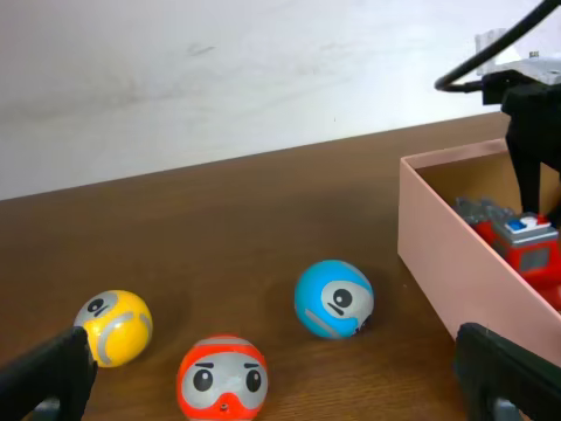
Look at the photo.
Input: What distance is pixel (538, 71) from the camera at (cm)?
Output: 24.2
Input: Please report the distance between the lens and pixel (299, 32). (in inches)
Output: 20.9
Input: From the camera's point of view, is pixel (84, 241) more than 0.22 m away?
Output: Yes
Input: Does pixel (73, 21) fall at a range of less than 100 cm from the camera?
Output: Yes
